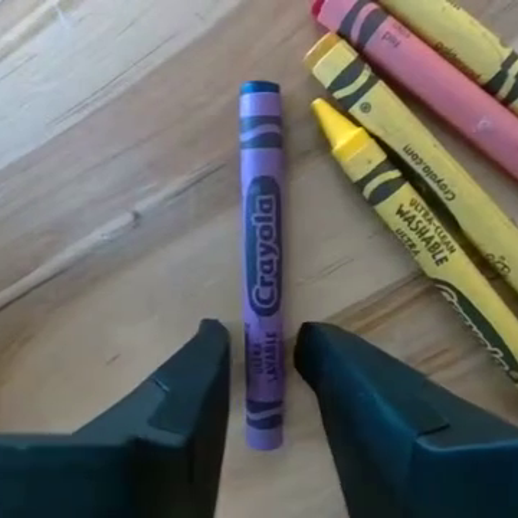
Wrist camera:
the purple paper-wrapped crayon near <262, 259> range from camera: 3.7 inches
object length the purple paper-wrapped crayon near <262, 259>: 3.0 inches
